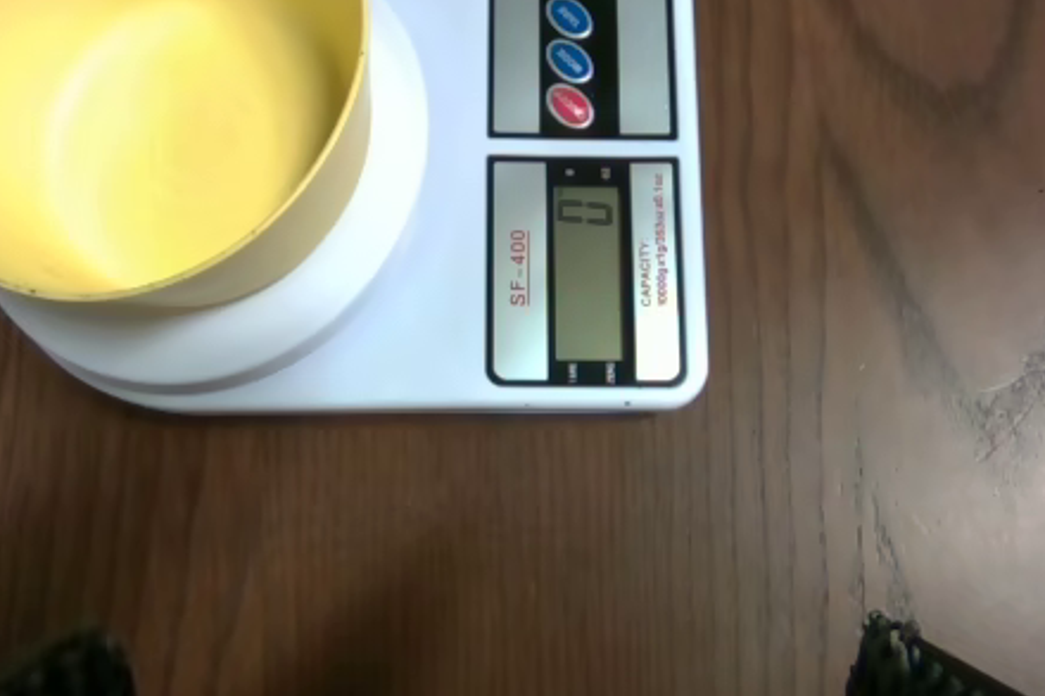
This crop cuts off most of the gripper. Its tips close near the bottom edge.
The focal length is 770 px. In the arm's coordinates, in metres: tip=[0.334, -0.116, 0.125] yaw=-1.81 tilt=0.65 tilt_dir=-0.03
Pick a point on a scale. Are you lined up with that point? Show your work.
Scale: at (442, 331)
Spot straight below the gripper: (556, 599)
Offset right in the picture: about -0.030 m
Offset up in the picture: about 0.074 m
Picture right, in the arm's axes = (cos(yaw), sin(yaw)) = (cos(-1.81), sin(-1.81)) = (-0.237, -0.972)
Picture up, in the arm's axes = (-sin(yaw), cos(yaw)) = (0.972, -0.237)
Move = offset right * picture right + offset up * picture up = -0.030 * (-0.237, -0.972) + 0.074 * (0.972, -0.237) = (0.079, 0.012) m
Target = tip + move = (0.334, -0.116) + (0.079, 0.012) = (0.413, -0.104) m
Distance to move = sqrt(0.079^2 + 0.012^2) = 0.080 m
Lined up (within 0.02 m)? 0.080 >= 0.02, so no
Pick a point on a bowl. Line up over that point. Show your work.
Bowl: at (119, 117)
Spot straight below the gripper: (556, 599)
Offset right in the picture: about -0.120 m
Offset up in the picture: about 0.132 m
Picture right, in the arm's axes = (cos(yaw), sin(yaw)) = (cos(-1.81), sin(-1.81)) = (-0.237, -0.972)
Picture up, in the arm's axes = (-sin(yaw), cos(yaw)) = (0.972, -0.237)
Move = offset right * picture right + offset up * picture up = -0.120 * (-0.237, -0.972) + 0.132 * (0.972, -0.237) = (0.157, 0.085) m
Target = tip + move = (0.334, -0.116) + (0.157, 0.085) = (0.491, -0.031) m
Distance to move = sqrt(0.157^2 + 0.085^2) = 0.179 m
Already lined up (within 0.02 m)? 0.179 >= 0.02, so no
